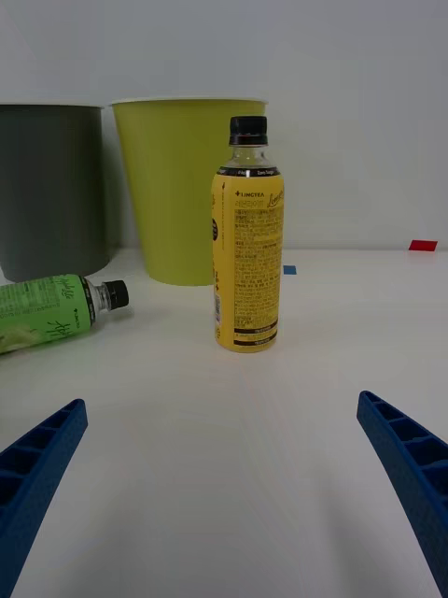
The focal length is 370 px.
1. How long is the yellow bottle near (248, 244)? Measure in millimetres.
Approx. 207 mm.
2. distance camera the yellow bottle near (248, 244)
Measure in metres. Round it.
Approx. 0.31 m.
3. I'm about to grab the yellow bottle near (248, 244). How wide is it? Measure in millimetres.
Approx. 60 mm.
